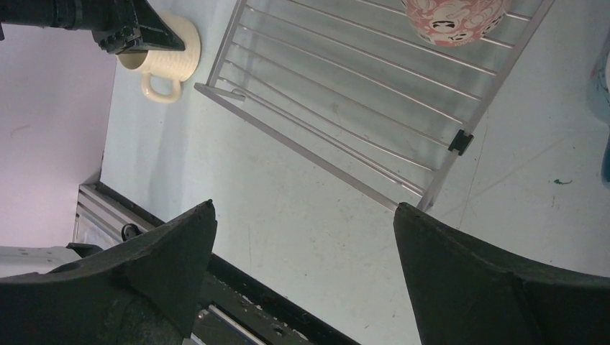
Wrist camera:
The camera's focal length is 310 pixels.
1. Which would a lidar pulse from the camera bounce back from later: the cream mug @ (164,64) or the blue mug @ (593,98)?
the cream mug
2. A tool is carried from the blue mug @ (593,98) straight over to the speckled pink mug @ (452,23). Does it head left or right in the picture?
left
3. Does nudging the blue mug @ (593,98) on its left side, as the camera sees it, move it closer or farther, relative to the cream mug @ (164,64)?
farther
4. Which direction, right or left, is a sideways-moving arm going if it passes over the cream mug @ (164,64) before the speckled pink mug @ (452,23)?
right
5. In a camera frame with z pointing forward, is the z-offset from the speckled pink mug @ (452,23) to the cream mug @ (164,64) negative or positive?
positive
